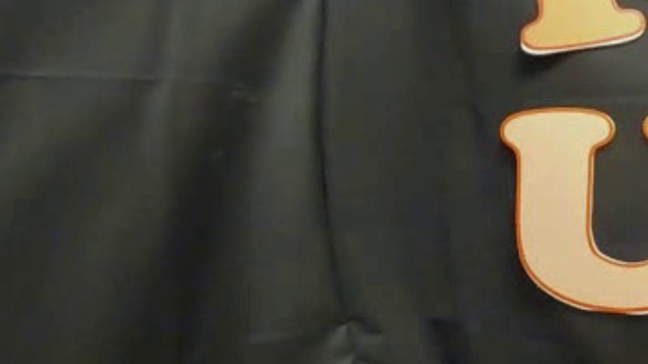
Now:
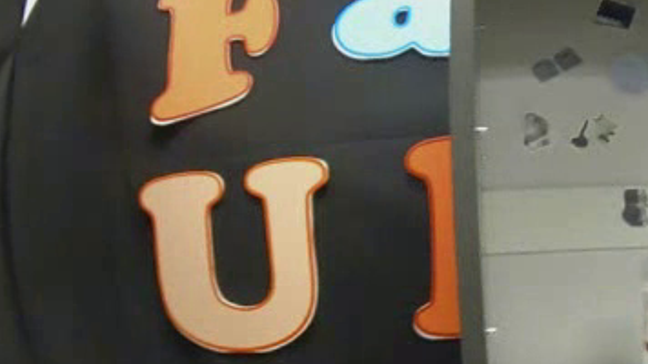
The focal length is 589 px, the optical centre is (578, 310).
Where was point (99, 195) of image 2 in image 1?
[436, 125]
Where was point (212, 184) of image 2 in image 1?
[600, 125]
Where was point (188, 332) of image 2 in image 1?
[545, 284]
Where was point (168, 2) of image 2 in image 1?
out of view
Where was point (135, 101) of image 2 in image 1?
[492, 27]
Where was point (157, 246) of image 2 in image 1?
[520, 186]
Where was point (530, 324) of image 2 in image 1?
out of view
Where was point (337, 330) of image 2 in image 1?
out of view
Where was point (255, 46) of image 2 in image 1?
out of view
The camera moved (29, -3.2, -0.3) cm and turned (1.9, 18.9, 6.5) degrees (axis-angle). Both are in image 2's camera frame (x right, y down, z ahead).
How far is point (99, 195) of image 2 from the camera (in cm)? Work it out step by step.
In image 1: (436, 125)
Lens distortion: too large to triangulate
Depth by eye ≈ 70.4 cm
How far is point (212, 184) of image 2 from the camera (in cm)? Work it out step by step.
In image 1: (600, 125)
Lens distortion: too large to triangulate
Depth by eye ≈ 73.3 cm
